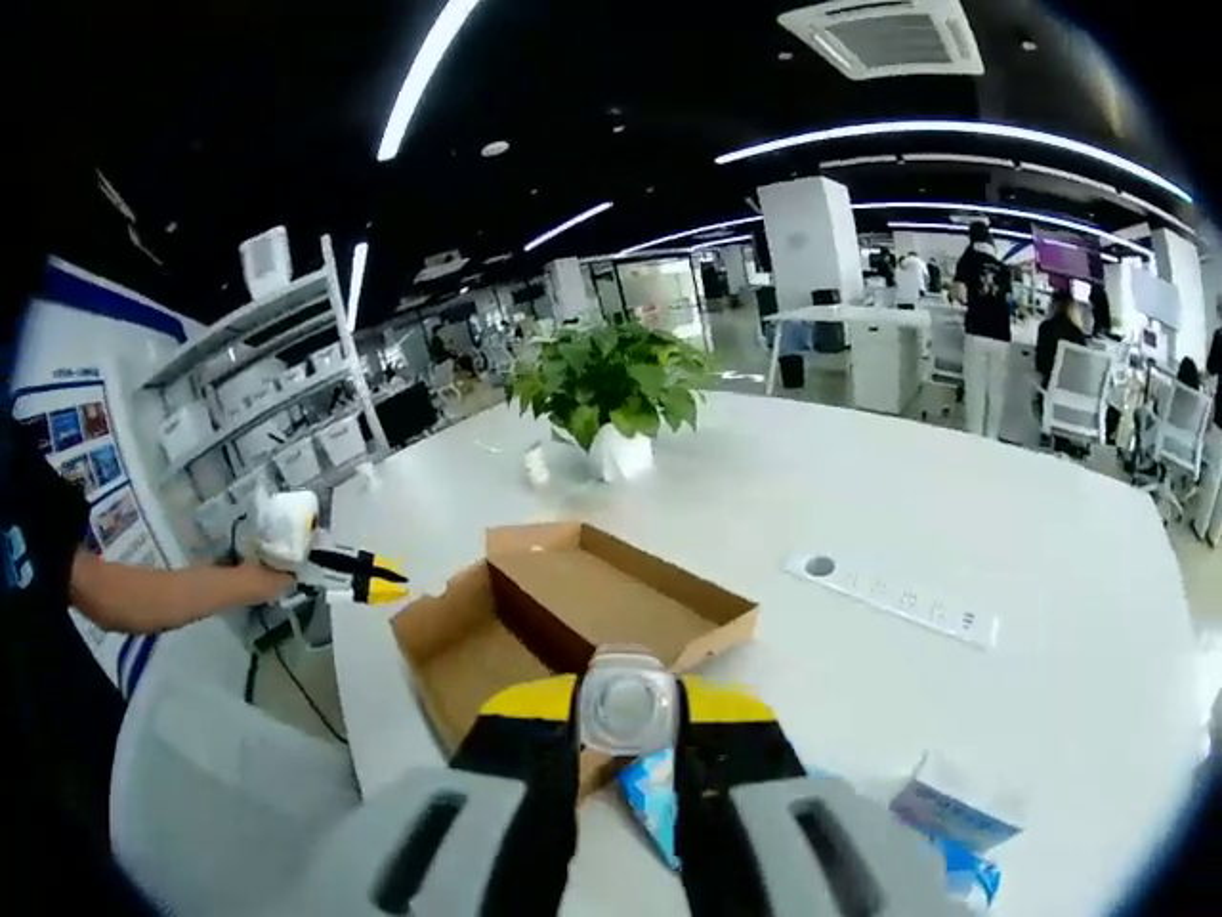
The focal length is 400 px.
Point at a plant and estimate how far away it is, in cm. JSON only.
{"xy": [631, 377], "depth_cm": 67.9}
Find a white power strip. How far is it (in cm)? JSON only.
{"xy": [833, 574], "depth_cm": 45.1}
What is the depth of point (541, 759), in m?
0.062
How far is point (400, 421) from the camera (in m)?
2.443
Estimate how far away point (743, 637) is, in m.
0.373
